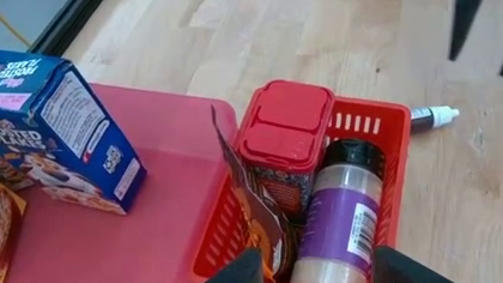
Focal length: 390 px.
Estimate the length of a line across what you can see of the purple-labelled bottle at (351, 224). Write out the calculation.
Actual span: about 4.4 cm
Edges: (308, 214), (375, 231)
Apparent span = sqrt((375 - 308)^2 + (231 - 214)^2) = 69 px
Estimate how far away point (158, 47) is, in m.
0.411
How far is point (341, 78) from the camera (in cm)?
36.5
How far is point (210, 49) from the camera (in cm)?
40.1
